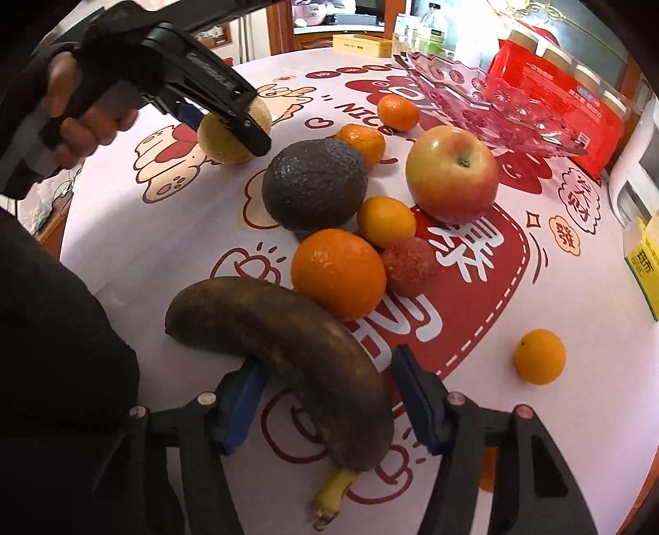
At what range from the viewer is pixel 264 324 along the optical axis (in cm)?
9.2

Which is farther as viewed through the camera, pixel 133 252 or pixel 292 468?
pixel 133 252

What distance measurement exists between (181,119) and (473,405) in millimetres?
282

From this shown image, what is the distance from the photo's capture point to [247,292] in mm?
97

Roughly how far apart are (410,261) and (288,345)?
7.0cm

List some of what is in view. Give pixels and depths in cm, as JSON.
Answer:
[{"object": "blackened banana", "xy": [288, 354], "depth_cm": 8.9}]

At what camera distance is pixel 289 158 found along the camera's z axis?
123mm

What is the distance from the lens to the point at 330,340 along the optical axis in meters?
0.090

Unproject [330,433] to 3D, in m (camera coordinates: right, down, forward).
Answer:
(0.000, 0.060, 0.087)

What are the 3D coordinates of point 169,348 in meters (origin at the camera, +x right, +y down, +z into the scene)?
(-0.096, 0.039, 0.125)

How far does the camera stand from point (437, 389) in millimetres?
80

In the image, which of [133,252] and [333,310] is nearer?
[333,310]

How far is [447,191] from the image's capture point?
13.2 centimetres

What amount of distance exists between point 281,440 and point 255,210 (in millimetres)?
148

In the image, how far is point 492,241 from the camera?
0.521 feet

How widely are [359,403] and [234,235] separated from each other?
0.433 ft

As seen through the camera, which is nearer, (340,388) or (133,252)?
(340,388)

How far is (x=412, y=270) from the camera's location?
118 millimetres
